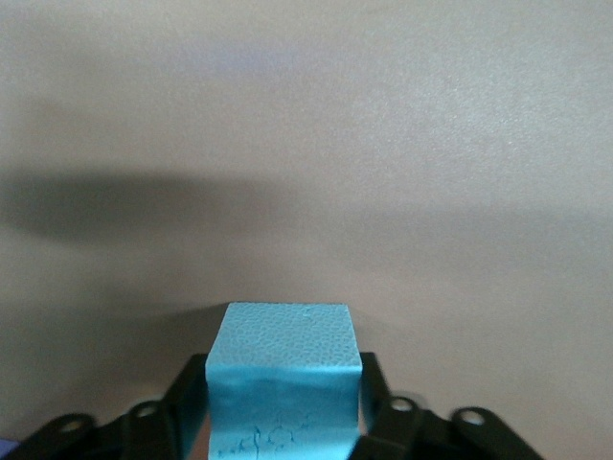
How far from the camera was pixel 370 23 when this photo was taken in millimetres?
159

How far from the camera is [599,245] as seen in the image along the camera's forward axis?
18.1 cm

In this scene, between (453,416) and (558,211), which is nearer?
(453,416)

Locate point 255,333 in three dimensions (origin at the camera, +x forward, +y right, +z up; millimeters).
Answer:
(153, -22, -42)

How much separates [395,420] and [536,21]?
0.172 metres

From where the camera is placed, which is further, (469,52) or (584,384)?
(584,384)

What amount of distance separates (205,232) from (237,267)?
23mm

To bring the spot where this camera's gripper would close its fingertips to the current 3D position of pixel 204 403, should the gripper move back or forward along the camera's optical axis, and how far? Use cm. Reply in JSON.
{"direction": "back", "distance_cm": 2.0}

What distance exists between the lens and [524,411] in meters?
0.200

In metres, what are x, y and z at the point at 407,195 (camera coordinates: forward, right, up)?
(0.175, 0.046, 0.017)

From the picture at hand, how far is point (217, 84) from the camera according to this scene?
0.536ft

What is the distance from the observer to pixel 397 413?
108mm

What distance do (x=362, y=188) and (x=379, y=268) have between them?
0.133ft

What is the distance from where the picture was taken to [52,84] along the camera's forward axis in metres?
0.163

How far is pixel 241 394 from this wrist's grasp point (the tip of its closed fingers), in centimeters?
3.5

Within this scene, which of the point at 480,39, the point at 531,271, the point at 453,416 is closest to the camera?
the point at 453,416

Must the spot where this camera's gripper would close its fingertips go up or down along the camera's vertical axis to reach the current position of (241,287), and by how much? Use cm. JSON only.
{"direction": "up", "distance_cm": 3.2}

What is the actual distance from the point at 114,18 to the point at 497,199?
190 mm

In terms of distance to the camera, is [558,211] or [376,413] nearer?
[376,413]

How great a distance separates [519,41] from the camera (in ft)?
0.529

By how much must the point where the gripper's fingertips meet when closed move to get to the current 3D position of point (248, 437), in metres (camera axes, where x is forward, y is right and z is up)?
(-0.031, -0.011, -0.015)

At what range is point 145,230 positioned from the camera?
0.177 meters

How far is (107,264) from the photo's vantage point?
18.0 centimetres

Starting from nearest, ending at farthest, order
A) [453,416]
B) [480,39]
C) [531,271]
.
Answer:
1. [453,416]
2. [480,39]
3. [531,271]

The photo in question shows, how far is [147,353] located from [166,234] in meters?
0.064

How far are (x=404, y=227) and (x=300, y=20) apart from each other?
0.103 m

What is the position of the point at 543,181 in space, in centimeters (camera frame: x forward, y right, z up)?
(17.4, 11.1, 2.4)
